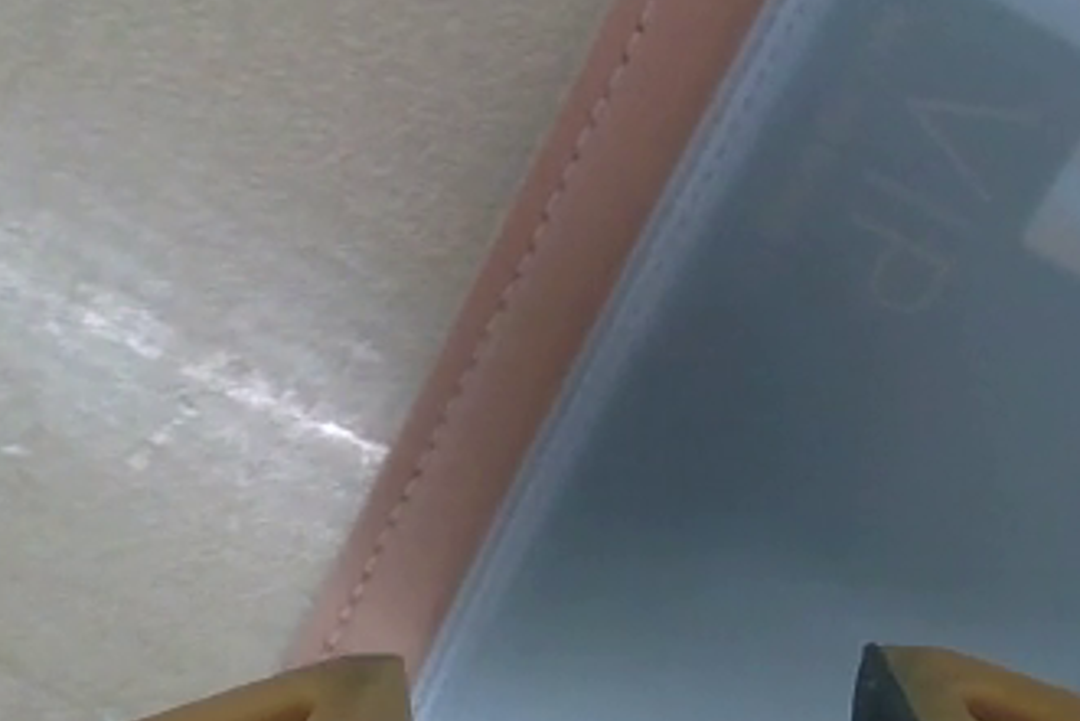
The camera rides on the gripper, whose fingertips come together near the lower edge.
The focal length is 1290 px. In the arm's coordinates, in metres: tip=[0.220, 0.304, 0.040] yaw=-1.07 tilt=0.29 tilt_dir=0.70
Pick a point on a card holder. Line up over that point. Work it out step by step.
Card holder: pixel (970, 285)
Where the gripper would land: (656, 585)
Gap right in the picture ≈ 0.025 m
Gap up in the picture ≈ 0.027 m
Picture right, in the arm's axes = (cos(yaw), sin(yaw)) = (cos(-1.07), sin(-1.07)) = (0.480, -0.877)
Picture up, in the arm's axes = (-sin(yaw), cos(yaw)) = (0.877, 0.480)
Move = gap right * picture right + gap up * picture up = 0.025 * (0.480, -0.877) + 0.027 * (0.877, 0.480) = (0.036, -0.009) m
Goal = tip + move = (0.220, 0.304) + (0.036, -0.009) = (0.256, 0.295) m
Distance to move = sqrt(0.036^2 + (-0.009)^2) = 0.037 m
Lined up to begin with (within 0.02 m)? 0.037 >= 0.02, so no
